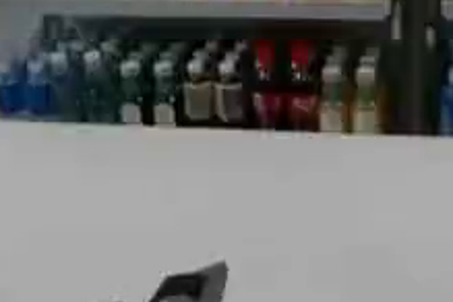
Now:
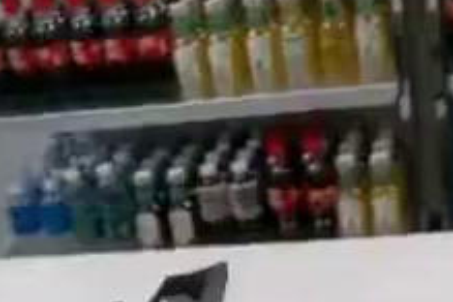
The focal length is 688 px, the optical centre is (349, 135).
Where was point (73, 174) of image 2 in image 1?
[60, 58]
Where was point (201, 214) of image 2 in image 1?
[185, 109]
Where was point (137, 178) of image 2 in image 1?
[124, 69]
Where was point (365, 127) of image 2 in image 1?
[354, 41]
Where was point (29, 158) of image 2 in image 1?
[17, 38]
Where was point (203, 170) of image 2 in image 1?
[191, 68]
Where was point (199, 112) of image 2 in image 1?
[191, 9]
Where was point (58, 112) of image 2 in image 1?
out of view
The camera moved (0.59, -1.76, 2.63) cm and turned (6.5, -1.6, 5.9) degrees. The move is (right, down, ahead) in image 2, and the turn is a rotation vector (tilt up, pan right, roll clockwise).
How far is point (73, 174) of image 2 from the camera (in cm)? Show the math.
Match in image 1: (60, 58)
Lens distortion: small
Corrected for the turn = (60, 58) rotated by (-6.5, 1.6, -5.9) degrees = (81, 165)
Disparity in y = 165 - 174 = -9 px, too small to triangulate
Estimated depth ≈ 143.3 cm
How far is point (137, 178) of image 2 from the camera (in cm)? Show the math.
Match in image 1: (124, 69)
Lens distortion: small
Corrected for the turn = (124, 69) rotated by (-6.5, 1.6, -5.9) degrees = (144, 170)
Disparity in y = 170 - 178 = -8 px, too small to triangulate
Estimated depth ≈ 143.6 cm
